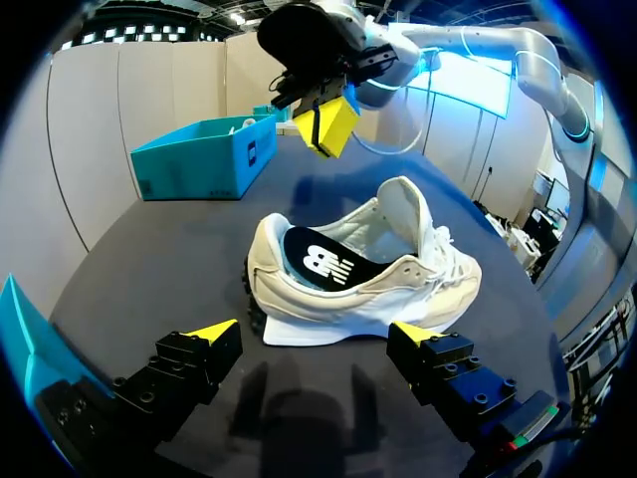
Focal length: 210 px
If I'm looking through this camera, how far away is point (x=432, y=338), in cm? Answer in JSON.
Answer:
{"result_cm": 7.1}
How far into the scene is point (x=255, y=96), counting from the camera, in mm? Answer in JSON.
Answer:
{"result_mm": 1982}
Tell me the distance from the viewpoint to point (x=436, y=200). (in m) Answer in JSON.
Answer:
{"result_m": 0.479}
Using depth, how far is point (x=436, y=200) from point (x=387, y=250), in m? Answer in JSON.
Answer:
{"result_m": 0.381}
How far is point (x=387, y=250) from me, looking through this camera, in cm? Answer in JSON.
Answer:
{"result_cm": 21.0}
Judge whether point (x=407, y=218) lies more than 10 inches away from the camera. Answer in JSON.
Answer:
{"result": false}
